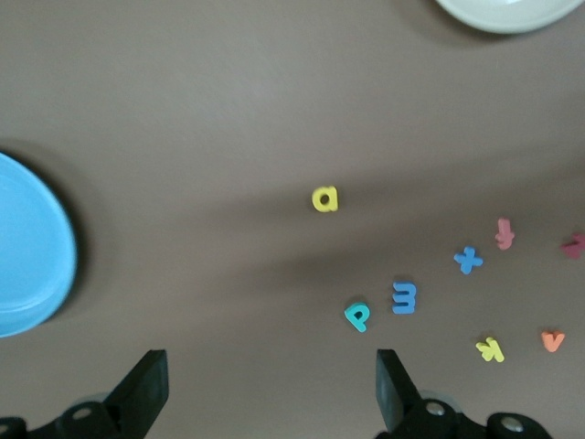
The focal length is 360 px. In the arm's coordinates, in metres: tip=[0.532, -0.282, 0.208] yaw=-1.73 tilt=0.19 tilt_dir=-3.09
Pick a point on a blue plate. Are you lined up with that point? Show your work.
Blue plate: at (37, 238)
Where the gripper would land: (276, 228)
Error right in the image ≈ -0.240 m
Error up in the image ≈ 0.000 m
Image right, in the arm's axes = (cos(yaw), sin(yaw)) = (cos(-1.73), sin(-1.73)) = (-0.159, -0.987)
Image up, in the arm's axes = (-sin(yaw), cos(yaw)) = (0.987, -0.159)
Move = error right × image right + error up × image up = -0.240 × (-0.159, -0.987) + 0.000 × (0.987, -0.159) = (0.038, 0.237) m
New position = tip + move = (0.532, -0.282) + (0.038, 0.237) = (0.570, -0.045) m
Length of the move = √(0.038² + 0.237²) = 0.240 m
Lined up (within 0.02 m)? 0.240 ≥ 0.02, so no
